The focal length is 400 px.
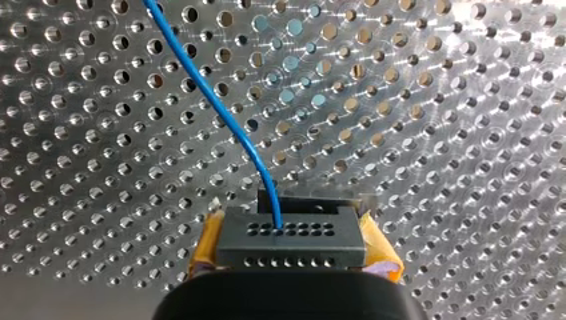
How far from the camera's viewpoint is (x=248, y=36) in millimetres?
235

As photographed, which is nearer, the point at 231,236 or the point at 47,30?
the point at 231,236

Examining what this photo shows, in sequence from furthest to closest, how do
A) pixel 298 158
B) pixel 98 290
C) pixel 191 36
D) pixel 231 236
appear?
pixel 98 290
pixel 298 158
pixel 191 36
pixel 231 236

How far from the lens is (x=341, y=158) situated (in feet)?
0.85

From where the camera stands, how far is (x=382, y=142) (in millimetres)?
256

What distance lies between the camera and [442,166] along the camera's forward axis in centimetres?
25.9

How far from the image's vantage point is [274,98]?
0.25 meters

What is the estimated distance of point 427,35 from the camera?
0.23 meters

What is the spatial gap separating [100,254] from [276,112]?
0.541 feet

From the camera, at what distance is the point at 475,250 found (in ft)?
0.92

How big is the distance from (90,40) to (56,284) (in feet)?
0.60

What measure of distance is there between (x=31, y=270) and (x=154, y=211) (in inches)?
4.37

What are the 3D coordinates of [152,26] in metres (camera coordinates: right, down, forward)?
(-0.077, -0.085, 0.235)

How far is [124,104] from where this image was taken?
258mm

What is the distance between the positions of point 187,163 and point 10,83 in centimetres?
11.8

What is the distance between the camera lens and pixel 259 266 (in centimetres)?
11.2

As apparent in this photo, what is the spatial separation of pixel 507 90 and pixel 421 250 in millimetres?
118

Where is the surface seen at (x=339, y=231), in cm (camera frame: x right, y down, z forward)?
(1.6, 1.8, 11.8)

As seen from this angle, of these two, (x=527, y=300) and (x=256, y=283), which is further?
(x=527, y=300)

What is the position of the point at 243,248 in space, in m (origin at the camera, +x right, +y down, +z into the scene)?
(-0.011, 0.021, 0.111)

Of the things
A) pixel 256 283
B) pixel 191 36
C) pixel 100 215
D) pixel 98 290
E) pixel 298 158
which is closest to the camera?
pixel 256 283

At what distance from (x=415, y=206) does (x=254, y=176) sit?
0.11 meters

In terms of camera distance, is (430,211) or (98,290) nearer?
(430,211)
